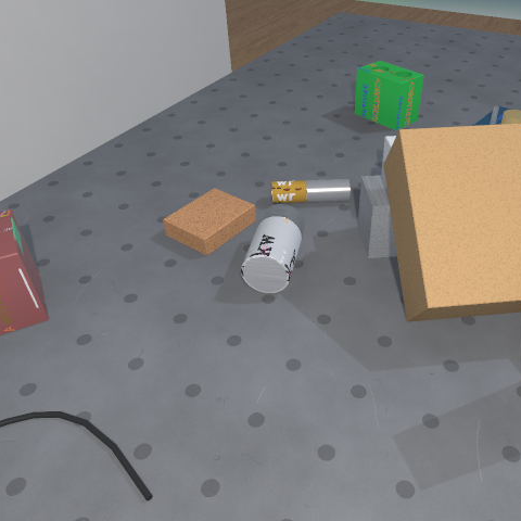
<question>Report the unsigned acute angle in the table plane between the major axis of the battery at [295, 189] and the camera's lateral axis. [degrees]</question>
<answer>0</answer>
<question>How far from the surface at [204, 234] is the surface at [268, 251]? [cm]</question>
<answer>7</answer>
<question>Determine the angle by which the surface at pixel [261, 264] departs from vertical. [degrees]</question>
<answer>0</answer>
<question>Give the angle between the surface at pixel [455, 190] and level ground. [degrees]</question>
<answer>35</answer>
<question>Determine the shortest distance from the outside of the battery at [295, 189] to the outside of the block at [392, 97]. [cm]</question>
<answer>14</answer>
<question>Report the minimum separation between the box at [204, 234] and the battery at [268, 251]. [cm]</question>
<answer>2</answer>
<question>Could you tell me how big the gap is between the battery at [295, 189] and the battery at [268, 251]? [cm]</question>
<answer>4</answer>
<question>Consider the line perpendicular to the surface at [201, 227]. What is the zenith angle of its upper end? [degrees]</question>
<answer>0</answer>
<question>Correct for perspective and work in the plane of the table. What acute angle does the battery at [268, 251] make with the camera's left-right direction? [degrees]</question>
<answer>76</answer>
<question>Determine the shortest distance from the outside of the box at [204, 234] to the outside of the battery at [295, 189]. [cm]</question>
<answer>2</answer>
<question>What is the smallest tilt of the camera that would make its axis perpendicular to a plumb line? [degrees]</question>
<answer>39</answer>
